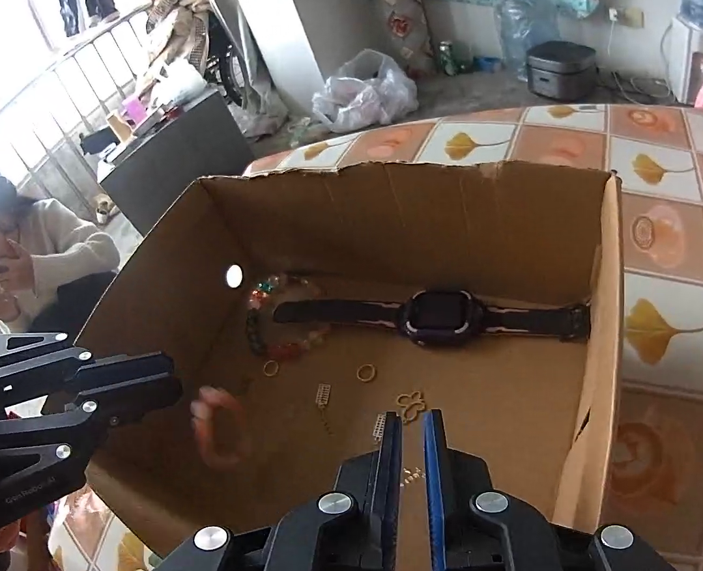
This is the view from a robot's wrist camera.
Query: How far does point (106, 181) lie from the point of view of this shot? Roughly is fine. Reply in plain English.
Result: Around 1.2 meters.
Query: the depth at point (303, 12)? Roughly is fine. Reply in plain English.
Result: It's roughly 1.3 meters from the lens.
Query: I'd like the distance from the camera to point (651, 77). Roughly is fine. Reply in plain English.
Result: Looks like 1.2 meters.
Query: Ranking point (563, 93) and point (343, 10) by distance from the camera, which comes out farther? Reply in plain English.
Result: Point (343, 10) is farther.
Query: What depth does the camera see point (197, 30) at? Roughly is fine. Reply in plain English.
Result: About 1.5 meters from the camera.
